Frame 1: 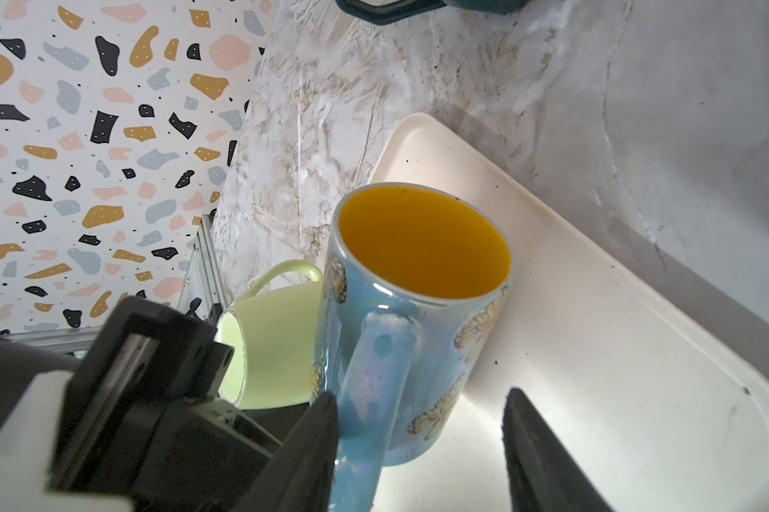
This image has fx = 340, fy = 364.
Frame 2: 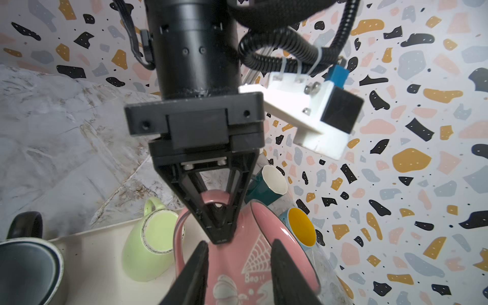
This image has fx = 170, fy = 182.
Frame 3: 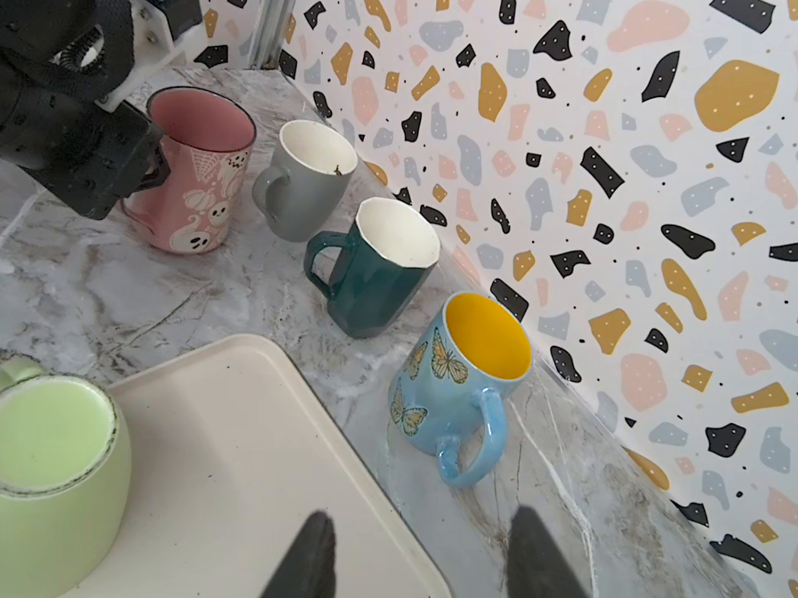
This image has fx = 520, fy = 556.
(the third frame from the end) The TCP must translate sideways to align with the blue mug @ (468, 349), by 0.02 metres to the right.
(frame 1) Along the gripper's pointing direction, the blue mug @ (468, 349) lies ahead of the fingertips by 0.03 metres.
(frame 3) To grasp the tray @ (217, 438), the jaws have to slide left.
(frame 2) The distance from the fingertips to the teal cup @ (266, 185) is 0.33 metres.
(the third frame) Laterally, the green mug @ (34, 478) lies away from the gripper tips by 0.17 metres to the left.
